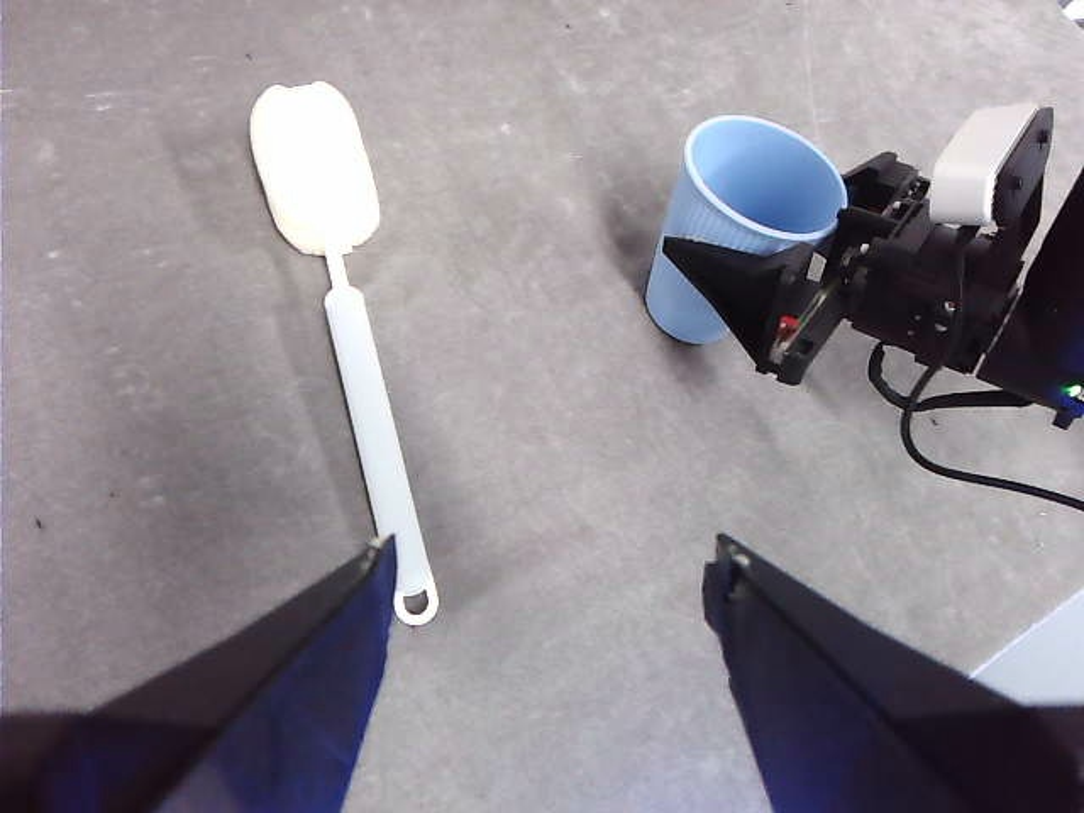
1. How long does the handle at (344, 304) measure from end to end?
Maybe 170 millimetres.
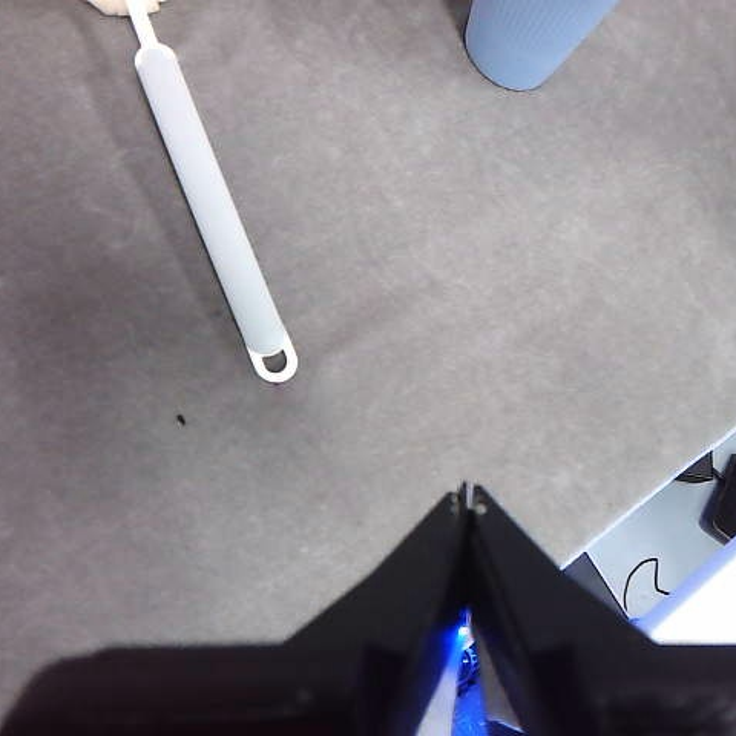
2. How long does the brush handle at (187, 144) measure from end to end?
Maybe 171 millimetres.
